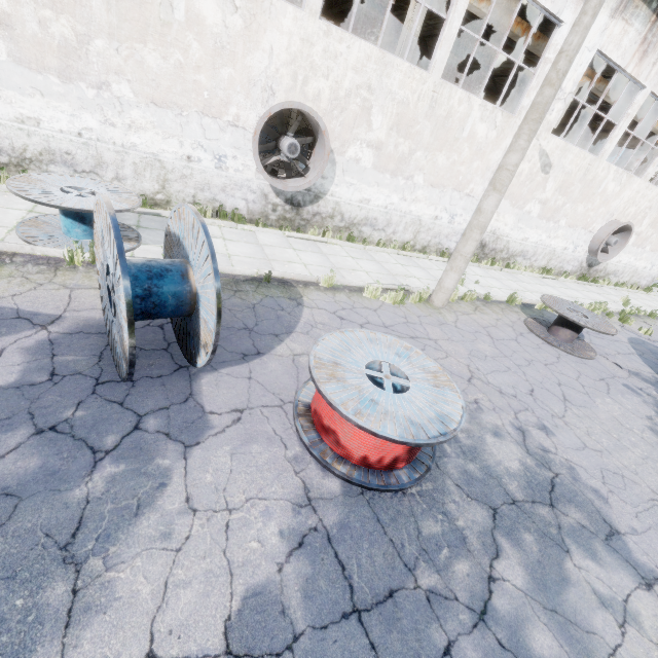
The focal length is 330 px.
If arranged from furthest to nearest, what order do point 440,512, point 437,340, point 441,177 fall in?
1. point 441,177
2. point 437,340
3. point 440,512

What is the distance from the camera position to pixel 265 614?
2.61 metres

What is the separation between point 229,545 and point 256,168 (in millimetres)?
9555

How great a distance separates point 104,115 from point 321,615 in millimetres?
10473

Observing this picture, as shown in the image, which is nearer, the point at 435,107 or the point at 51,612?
the point at 51,612

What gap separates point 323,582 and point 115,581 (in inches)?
65.3

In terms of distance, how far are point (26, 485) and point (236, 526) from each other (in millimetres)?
1857

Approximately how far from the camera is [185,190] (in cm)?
936

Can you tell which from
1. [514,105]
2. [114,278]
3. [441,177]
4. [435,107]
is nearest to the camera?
[114,278]

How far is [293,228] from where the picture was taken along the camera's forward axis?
1116 cm

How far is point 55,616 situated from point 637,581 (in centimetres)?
576

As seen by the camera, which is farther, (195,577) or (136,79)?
(136,79)

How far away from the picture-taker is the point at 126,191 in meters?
7.13

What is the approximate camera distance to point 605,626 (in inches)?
129

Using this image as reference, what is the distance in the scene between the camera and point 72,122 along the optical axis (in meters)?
7.71

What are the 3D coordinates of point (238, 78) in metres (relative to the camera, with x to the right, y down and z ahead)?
(-2.30, -6.34, 8.33)

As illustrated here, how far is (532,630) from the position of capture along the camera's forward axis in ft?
10.0

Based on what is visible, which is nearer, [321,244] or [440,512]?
[440,512]

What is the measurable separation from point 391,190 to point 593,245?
517 inches

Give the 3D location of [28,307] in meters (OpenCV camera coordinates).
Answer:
(-4.26, -0.30, 4.66)

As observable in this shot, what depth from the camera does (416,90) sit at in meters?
10.0

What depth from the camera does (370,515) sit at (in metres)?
3.54

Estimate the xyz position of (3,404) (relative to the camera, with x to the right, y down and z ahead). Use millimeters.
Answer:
(-3371, 783, 3408)
